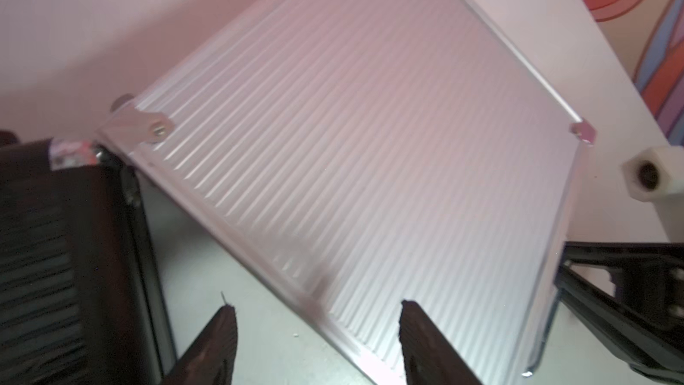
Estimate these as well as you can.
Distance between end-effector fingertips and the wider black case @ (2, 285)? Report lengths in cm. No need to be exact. 10 cm.
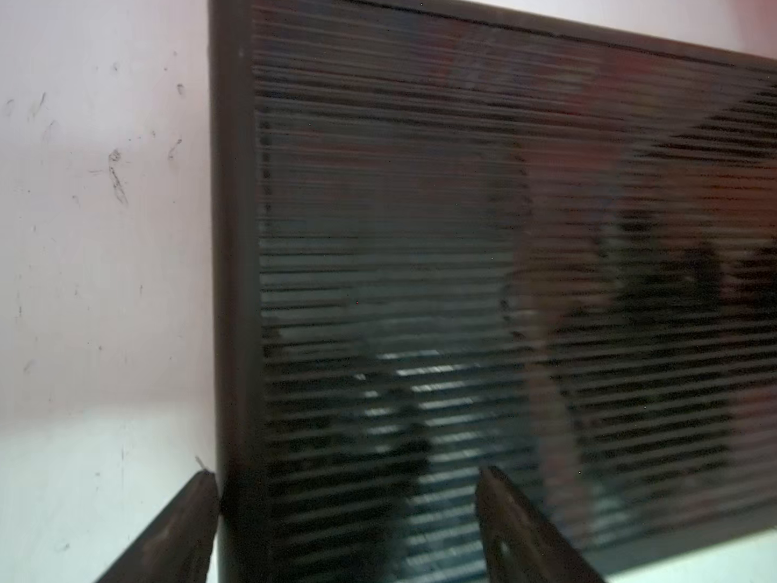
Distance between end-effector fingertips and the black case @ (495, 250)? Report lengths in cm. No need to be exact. 9 cm.
